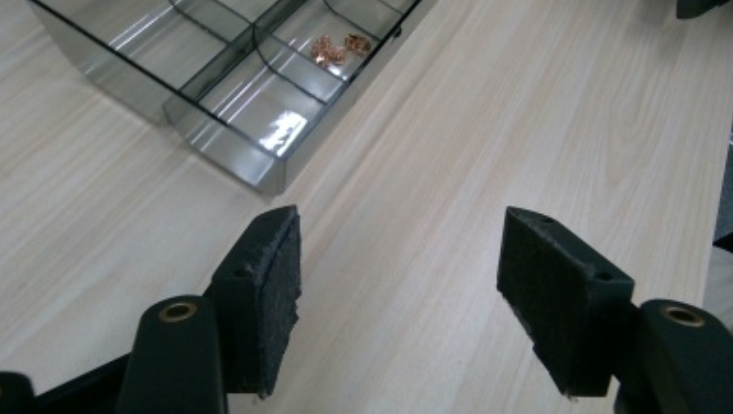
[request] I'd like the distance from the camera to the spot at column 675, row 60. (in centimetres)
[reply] ~30.0cm
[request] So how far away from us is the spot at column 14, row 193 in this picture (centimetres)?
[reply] ~16.8cm
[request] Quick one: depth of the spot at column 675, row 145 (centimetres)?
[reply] ~26.5cm
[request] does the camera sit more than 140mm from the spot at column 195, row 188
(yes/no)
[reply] Yes
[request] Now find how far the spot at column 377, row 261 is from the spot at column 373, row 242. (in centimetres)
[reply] ~0.9cm
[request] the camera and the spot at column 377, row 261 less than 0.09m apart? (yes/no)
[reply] No
